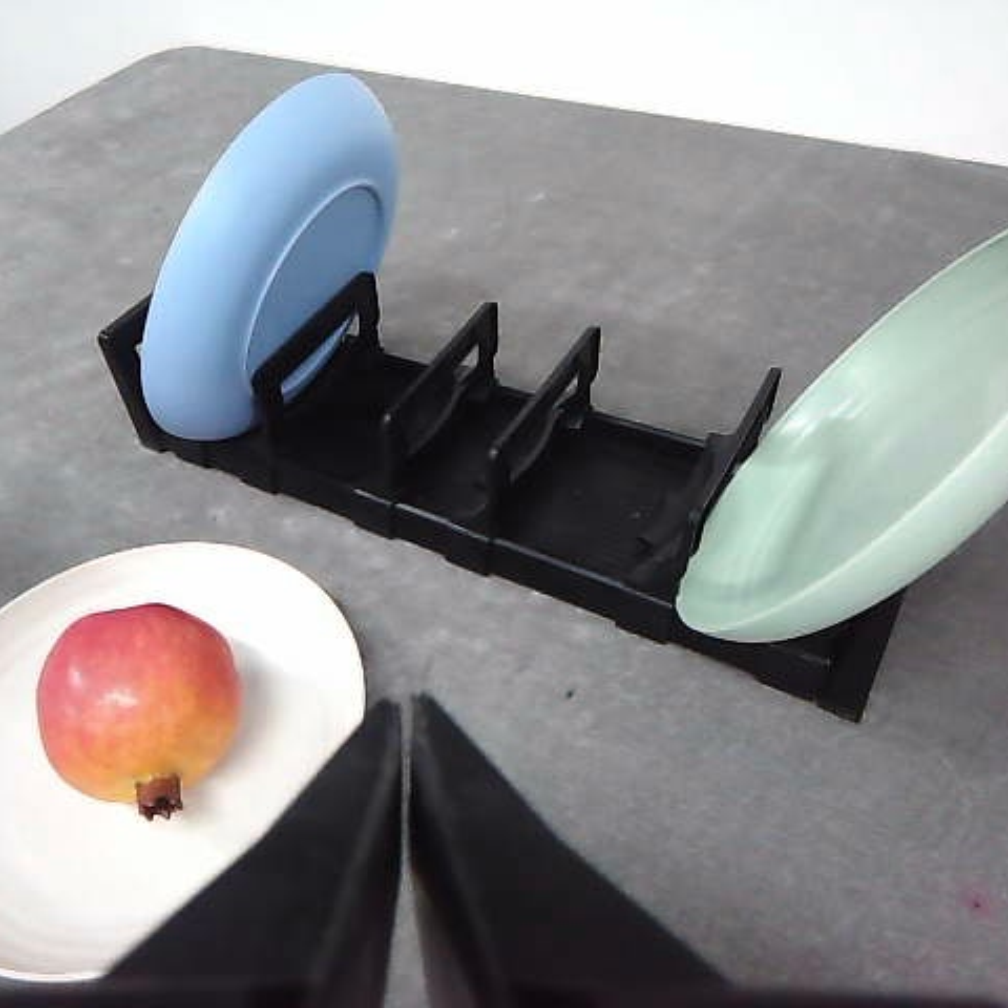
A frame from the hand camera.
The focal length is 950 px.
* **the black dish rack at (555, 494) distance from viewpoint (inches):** 19
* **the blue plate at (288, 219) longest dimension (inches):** 7
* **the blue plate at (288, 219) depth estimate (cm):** 42
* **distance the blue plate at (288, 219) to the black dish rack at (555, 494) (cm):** 19
